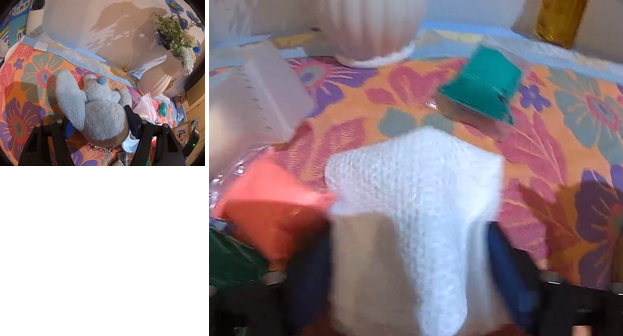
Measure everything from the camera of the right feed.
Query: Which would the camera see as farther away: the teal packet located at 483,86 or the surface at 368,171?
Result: The teal packet located at 483,86
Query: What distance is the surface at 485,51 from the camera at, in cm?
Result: 15.6 cm
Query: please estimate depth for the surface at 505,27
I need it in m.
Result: 0.276 m
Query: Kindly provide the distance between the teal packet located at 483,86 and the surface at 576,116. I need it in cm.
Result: 8.9 cm
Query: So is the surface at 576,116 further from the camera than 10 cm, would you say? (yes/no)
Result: Yes
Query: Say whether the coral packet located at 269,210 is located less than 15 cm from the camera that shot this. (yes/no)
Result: Yes
